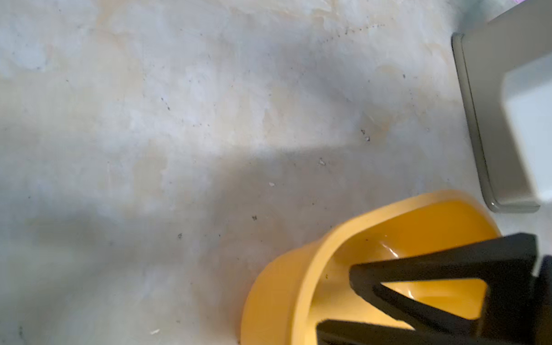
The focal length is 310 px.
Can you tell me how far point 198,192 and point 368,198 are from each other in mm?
128

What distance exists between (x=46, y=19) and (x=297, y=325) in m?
0.170

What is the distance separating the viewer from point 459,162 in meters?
0.309

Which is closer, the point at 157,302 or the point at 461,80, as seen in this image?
the point at 157,302

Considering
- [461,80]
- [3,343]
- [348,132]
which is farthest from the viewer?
[461,80]

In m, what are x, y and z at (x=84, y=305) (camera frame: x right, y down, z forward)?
(-0.081, 0.052, 0.121)

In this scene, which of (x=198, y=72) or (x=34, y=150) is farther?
(x=198, y=72)

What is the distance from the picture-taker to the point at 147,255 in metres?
0.139

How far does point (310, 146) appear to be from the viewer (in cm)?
21.1

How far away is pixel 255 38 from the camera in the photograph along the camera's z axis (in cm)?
21.1

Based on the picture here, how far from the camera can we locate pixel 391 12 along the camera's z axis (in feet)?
1.029

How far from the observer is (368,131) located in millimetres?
247

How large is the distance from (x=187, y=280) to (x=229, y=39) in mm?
139

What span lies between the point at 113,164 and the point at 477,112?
1.161 feet

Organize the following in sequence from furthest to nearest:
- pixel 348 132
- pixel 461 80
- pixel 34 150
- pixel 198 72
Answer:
1. pixel 461 80
2. pixel 348 132
3. pixel 198 72
4. pixel 34 150

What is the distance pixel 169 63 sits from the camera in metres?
0.173

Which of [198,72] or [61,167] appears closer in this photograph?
[61,167]

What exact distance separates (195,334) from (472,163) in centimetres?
31.2

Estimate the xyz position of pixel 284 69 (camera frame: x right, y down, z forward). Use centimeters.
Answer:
(0.5, -6.5, 21.7)

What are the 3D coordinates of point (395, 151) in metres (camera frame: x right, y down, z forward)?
(0.098, -0.015, 0.259)

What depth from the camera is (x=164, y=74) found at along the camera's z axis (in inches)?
6.65

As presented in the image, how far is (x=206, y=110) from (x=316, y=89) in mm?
89

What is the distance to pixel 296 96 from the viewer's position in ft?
0.709
